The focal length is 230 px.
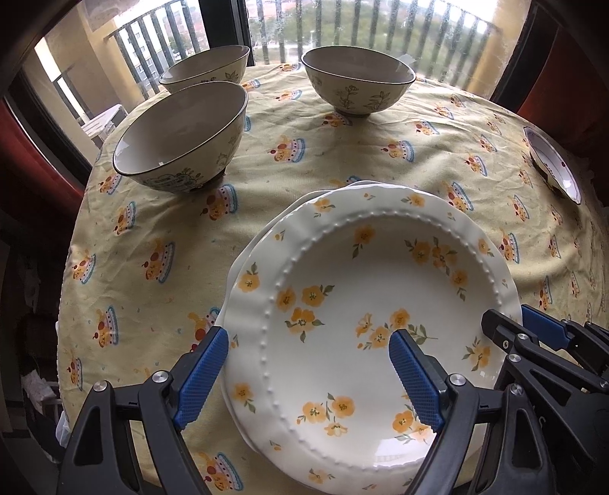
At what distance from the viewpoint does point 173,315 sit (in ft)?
0.53

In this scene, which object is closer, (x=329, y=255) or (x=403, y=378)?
(x=403, y=378)

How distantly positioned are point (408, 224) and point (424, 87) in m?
0.34

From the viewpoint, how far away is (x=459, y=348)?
5.24 inches

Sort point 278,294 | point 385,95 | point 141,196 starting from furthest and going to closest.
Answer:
point 141,196 > point 385,95 > point 278,294

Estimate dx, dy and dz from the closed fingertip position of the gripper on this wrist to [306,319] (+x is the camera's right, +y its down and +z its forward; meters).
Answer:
(0.000, -0.003, 0.010)

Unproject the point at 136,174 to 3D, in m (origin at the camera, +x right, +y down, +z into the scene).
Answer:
(-0.118, -0.064, 0.120)

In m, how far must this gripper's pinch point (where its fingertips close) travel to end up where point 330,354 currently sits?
0.03

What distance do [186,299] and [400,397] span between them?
0.17m

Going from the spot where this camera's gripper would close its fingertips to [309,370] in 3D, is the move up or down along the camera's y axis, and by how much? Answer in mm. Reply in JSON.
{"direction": "down", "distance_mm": 28}

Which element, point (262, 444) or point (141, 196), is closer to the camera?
point (262, 444)

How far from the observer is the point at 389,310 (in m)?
0.15

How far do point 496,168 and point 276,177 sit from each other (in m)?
0.29

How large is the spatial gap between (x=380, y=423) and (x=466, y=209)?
0.680 ft

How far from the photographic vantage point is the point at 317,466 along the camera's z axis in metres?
0.09

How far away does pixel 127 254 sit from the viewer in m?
0.18

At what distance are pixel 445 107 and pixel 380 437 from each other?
430 millimetres

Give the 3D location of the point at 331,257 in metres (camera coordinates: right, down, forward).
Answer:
(0.016, -0.006, 0.146)

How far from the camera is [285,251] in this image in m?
0.13

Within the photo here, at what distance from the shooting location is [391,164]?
0.21m

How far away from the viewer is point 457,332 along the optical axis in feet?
0.45

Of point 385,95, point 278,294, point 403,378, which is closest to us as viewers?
point 403,378

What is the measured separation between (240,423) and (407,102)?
1.326ft

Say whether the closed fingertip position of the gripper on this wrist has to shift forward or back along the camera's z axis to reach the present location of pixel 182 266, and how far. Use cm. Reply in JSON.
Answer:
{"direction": "forward", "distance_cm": 4.4}

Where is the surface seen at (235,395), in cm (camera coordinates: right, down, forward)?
(-3.9, 6.9, 10.9)

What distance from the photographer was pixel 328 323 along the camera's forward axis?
0.14 m

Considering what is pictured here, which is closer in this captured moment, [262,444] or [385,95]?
[262,444]
